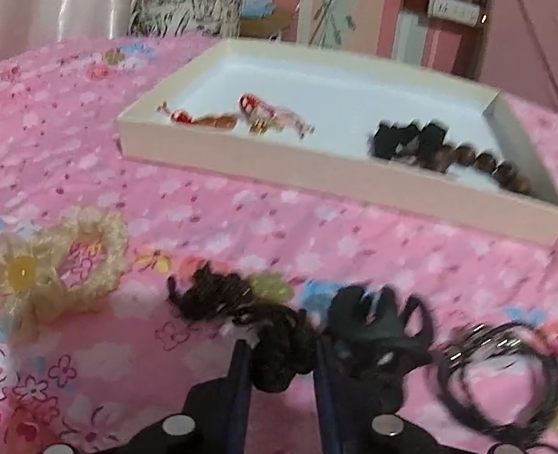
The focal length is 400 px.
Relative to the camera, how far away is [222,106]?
1.189ft

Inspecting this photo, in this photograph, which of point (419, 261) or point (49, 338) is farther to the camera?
point (419, 261)

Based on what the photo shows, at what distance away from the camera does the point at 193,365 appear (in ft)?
0.53

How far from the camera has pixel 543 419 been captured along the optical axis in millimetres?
139

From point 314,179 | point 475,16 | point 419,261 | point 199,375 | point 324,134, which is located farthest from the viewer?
point 475,16

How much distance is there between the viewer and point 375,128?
351 mm

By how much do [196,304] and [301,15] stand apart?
1.12 metres

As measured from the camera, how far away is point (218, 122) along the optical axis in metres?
0.33

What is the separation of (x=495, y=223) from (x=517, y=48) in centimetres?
90.8

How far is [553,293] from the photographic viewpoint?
8.19 inches

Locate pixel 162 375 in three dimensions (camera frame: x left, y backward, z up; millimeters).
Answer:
(49, -157, -62)

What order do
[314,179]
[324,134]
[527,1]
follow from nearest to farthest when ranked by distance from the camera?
[314,179], [324,134], [527,1]

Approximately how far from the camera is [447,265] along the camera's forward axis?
223 mm

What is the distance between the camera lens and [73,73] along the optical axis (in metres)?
0.41

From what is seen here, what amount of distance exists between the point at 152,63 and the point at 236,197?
297 mm

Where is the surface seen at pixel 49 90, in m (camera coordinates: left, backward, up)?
(0.255, -0.377, 0.154)

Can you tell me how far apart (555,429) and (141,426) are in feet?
0.61

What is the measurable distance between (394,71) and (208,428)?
1.422ft

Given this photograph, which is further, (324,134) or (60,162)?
(324,134)

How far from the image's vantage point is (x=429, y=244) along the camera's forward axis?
23.8 centimetres

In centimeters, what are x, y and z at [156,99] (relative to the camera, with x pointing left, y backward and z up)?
(10.3, -31.5, 10.7)
